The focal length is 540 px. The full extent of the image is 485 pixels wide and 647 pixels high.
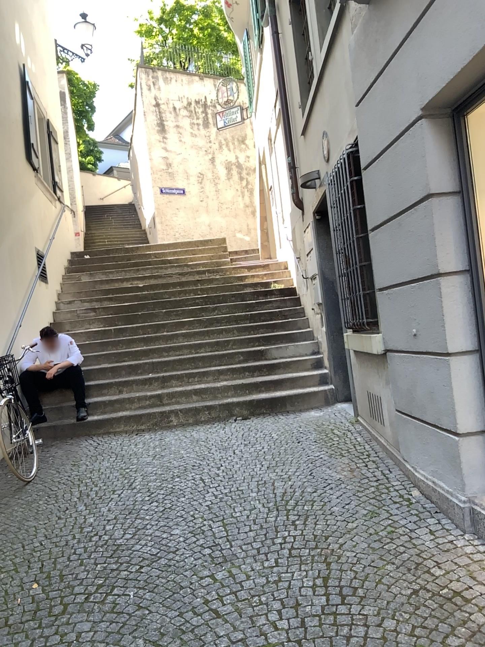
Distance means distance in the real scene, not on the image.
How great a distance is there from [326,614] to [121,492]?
2033 millimetres

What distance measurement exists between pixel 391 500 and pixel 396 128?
210 cm

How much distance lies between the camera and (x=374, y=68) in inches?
127

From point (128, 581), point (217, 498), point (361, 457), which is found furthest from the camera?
point (361, 457)

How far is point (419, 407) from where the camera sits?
3.12m

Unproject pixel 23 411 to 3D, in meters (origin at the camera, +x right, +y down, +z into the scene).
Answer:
(-1.87, 0.77, 4.58)

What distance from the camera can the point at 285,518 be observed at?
310 centimetres

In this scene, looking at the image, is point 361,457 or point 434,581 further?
point 361,457

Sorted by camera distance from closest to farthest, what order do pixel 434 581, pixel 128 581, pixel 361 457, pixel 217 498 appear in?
pixel 434 581
pixel 128 581
pixel 217 498
pixel 361 457

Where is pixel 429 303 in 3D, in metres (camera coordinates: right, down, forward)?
(0.99, -0.10, 2.88)

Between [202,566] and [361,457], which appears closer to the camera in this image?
[202,566]

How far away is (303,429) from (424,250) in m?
2.50

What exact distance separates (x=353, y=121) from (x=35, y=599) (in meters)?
3.43

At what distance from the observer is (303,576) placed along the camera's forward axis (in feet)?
8.05

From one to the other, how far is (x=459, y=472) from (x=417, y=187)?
4.85 ft

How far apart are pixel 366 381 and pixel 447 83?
2439 millimetres

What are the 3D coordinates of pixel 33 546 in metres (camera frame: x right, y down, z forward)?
(-1.21, 1.28, 3.09)

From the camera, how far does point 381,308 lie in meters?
3.52

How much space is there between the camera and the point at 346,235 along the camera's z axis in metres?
4.18

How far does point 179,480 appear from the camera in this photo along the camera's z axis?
394 centimetres

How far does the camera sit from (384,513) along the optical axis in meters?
2.98

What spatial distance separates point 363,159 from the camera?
354 cm
